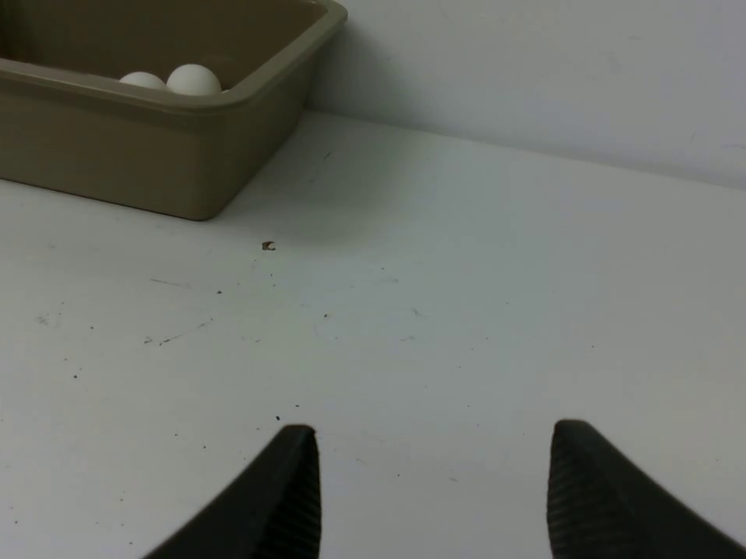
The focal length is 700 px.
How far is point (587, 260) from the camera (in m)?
0.452
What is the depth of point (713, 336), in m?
0.400
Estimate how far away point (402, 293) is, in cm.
40.4
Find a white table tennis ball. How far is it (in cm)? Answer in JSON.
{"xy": [193, 80], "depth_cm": 52.0}
